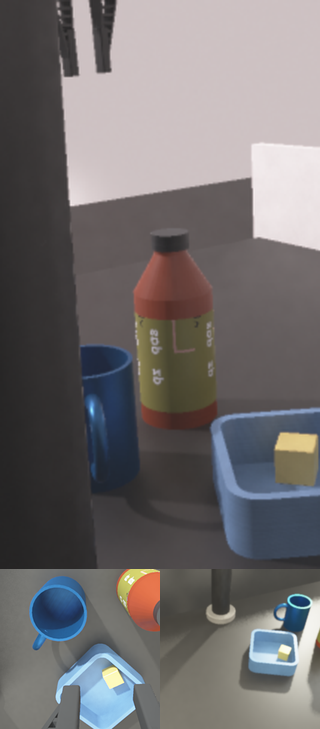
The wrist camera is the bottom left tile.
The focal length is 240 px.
> How far away from the fingertips is the bottle? In m, please. Roughly is fine.
0.16
> Does the mug appear on the left or right relative to the tool tip?
left
> Along the approach vector, what's the offset from the TCP to the tray? In m, please. Roughly is fine.
0.28
> lateral delta fingertips to the cube
In m, please. Roughly is fine. Count right as positive.
+0.03
